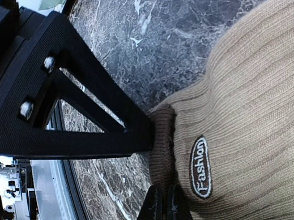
Operator: sideways and vertical correction to aim the gripper at the tan sock at <271, 101>? Roughly is fine.
Robot: right: 36 millimeters; up: 60 millimeters
Operator: Give the end-effector-frame move to the stitched label at <200, 166>, all three parts. Roughly is fine.
Robot: right: 16 millimeters; up: 25 millimeters; back: 3 millimeters
